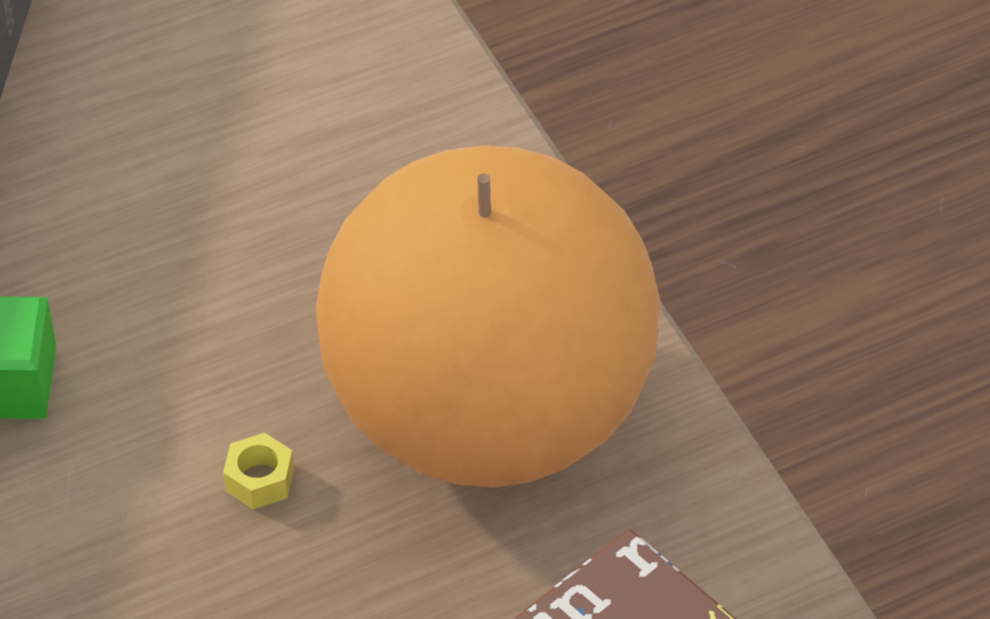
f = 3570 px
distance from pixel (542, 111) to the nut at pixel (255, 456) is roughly 0.989 m
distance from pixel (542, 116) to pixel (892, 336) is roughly 0.209 m
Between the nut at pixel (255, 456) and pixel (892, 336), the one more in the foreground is the nut at pixel (255, 456).
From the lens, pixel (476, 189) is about 0.698 m away.
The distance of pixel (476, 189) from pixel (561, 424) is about 0.049 m.
